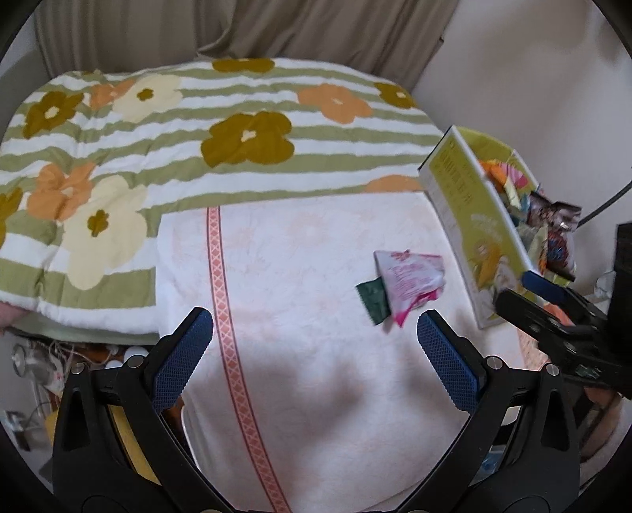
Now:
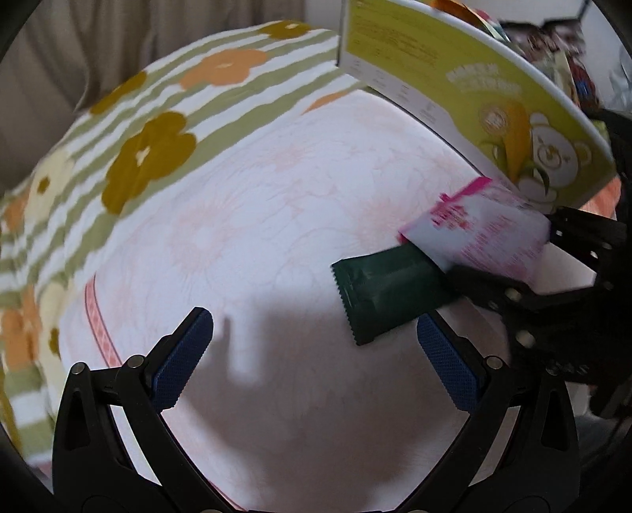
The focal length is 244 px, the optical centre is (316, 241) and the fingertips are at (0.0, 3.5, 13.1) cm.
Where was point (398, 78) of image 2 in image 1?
[446, 201]
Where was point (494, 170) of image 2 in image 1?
[471, 278]
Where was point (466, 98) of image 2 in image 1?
[473, 231]
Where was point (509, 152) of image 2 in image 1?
[482, 271]
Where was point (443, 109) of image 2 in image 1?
[460, 231]
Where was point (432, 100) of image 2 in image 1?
[457, 223]
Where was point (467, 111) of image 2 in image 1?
[471, 239]
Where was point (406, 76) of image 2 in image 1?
[450, 202]
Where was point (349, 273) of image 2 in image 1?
[366, 290]
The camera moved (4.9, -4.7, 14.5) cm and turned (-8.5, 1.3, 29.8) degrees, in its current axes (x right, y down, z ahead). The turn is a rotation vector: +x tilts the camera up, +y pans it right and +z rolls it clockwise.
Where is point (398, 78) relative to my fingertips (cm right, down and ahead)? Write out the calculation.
In image 1: (446, 201)
Lens distortion: too large to triangulate
Depth ≈ 19.9 cm
Right of the camera ≈ 8.5 cm
Down from the camera ≈ -16.7 cm
From the fingertips = (right, down, depth) − fingertips = (8.5, -16.7, 19.9) − (0.0, 3.5, 13.1) = (8.5, -20.2, 6.8) cm
Would closing now pinch that exact spot? no
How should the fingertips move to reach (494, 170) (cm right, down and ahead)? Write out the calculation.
In image 1: (471, 278)
Lens distortion: too large to triangulate
Depth ≈ 17.7 cm
Right of the camera ≈ 16.8 cm
Down from the camera ≈ -6.7 cm
From the fingertips = (right, down, depth) − fingertips = (16.8, -6.7, 17.7) − (0.0, 3.5, 13.1) = (16.8, -10.2, 4.6) cm
Would closing now pinch that exact spot? no
